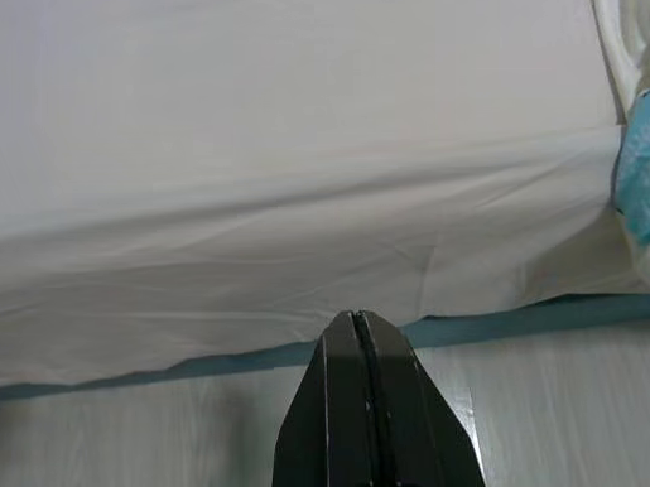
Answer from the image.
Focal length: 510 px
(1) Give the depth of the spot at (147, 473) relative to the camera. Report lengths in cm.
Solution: 67.0 centimeters.
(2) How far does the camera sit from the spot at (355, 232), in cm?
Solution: 34.1 centimeters.
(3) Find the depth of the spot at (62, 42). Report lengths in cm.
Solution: 40.0 centimeters.
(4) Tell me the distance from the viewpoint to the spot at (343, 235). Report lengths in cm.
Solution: 34.2 centimeters.
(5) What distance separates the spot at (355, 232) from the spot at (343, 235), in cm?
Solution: 0.8 centimeters.
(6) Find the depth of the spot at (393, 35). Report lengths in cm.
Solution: 37.8 centimeters.
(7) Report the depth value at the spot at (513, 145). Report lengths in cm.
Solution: 33.2 centimeters.
